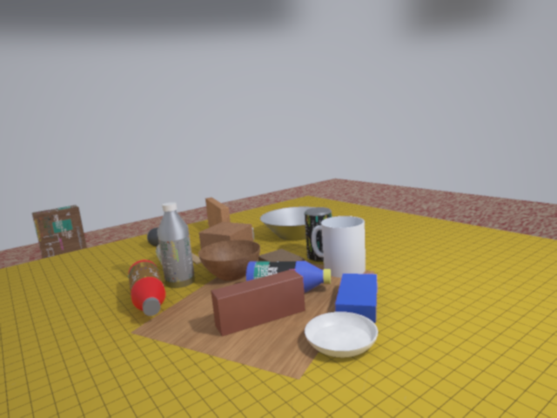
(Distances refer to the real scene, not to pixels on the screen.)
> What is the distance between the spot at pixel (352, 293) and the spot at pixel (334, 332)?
~3.7 inches
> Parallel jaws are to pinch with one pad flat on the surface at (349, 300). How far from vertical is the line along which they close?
~1 degree
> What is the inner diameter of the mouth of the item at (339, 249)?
~3.6 inches
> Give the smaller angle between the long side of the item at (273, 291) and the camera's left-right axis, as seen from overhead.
~25 degrees
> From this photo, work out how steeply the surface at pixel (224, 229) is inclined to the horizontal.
~0 degrees
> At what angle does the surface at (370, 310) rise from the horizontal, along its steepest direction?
~89 degrees
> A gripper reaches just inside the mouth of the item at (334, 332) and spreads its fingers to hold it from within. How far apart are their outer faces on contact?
~4.3 inches
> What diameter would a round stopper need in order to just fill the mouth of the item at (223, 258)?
~5.4 inches
